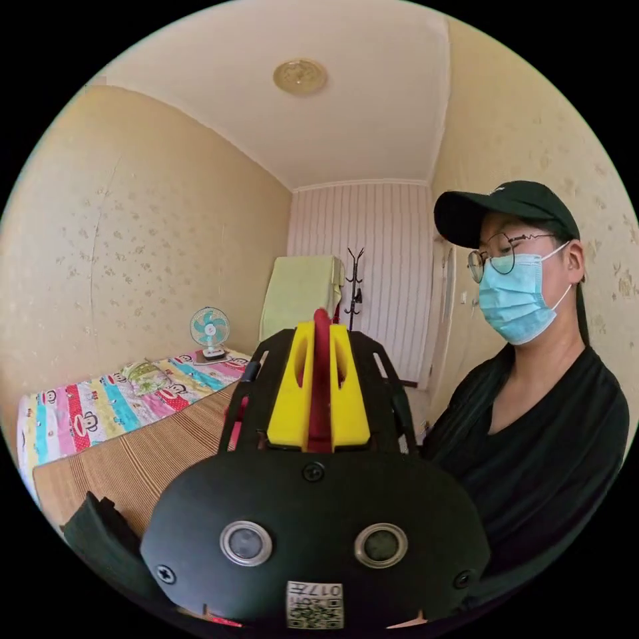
Camera distance of the spot at pixel (x=281, y=289), in cm? Round it. Answer: 259
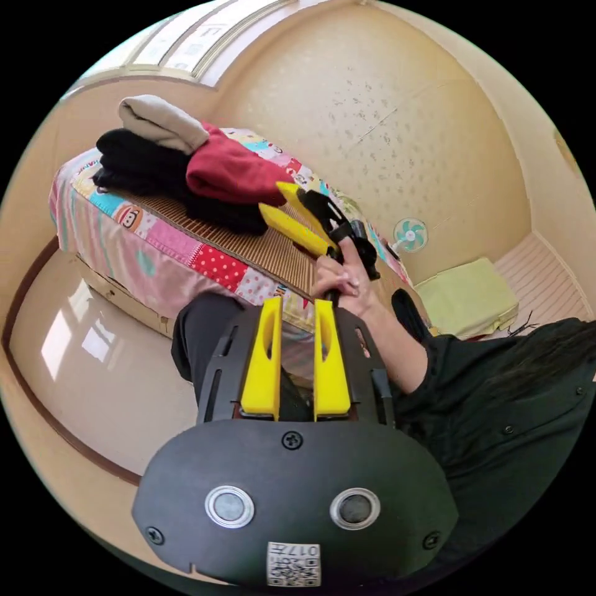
Camera distance of the ribbed bamboo mat at (x=267, y=248), in cm? Round it. Answer: 45
